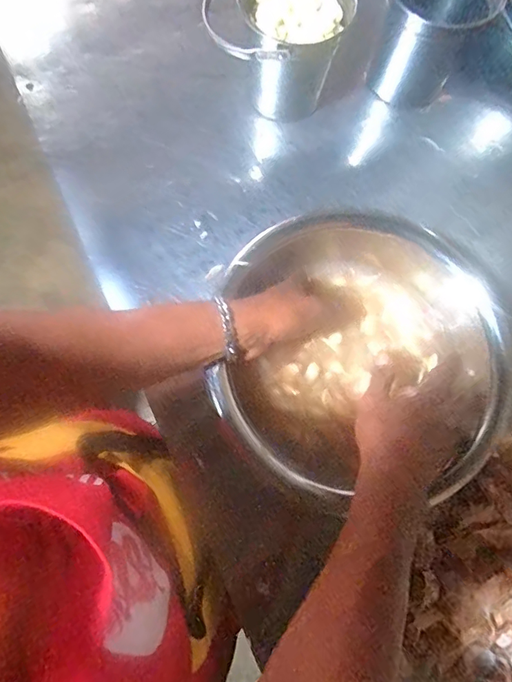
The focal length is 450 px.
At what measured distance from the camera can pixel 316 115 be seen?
2.013 ft

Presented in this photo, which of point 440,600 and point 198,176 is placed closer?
point 440,600

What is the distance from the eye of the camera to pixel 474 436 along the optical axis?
1.389 ft

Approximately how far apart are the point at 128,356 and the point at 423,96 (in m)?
0.547

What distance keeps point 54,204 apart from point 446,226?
127.1cm

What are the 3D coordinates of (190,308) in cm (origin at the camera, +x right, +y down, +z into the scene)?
(-5.4, -2.7, 36.6)

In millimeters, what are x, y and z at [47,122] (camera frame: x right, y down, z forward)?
(-280, -292, 588)

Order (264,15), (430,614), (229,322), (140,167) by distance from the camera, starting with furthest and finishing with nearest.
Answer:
(140,167) > (264,15) > (430,614) > (229,322)

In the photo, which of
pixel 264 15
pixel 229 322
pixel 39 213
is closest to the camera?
pixel 229 322

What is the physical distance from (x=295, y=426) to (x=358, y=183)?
0.355 metres

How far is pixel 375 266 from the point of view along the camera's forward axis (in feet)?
1.739

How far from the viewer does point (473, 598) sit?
453 mm

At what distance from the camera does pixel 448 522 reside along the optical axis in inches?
18.79

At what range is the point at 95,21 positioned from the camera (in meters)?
0.644

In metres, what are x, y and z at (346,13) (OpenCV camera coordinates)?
(0.105, -0.381, 0.516)

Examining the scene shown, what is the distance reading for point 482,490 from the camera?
18.94 inches

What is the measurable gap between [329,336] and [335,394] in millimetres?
63

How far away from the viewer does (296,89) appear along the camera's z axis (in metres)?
0.579

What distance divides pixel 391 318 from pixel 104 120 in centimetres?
45.3

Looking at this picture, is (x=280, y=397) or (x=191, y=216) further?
(x=191, y=216)

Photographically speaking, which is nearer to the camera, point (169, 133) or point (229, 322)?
point (229, 322)

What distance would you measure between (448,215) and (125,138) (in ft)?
1.473

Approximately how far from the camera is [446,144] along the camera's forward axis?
0.624 m
